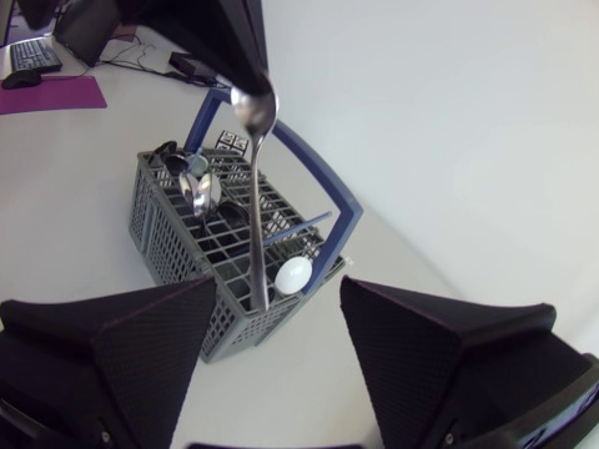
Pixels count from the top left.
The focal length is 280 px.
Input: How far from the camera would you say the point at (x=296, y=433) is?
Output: Looks like 9.6 inches.
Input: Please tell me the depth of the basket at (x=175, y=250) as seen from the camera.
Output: About 9.8 inches.
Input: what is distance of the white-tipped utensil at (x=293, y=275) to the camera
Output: Close to 8.7 inches.
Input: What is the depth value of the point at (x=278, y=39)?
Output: Its depth is about 33.3 inches.
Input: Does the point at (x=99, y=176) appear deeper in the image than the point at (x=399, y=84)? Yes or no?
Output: no
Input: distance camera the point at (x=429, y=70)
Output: 23.7 inches, roughly.
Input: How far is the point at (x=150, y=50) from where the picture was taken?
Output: The depth is 41.0 inches.
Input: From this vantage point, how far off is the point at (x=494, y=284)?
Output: 23.8 inches from the camera.
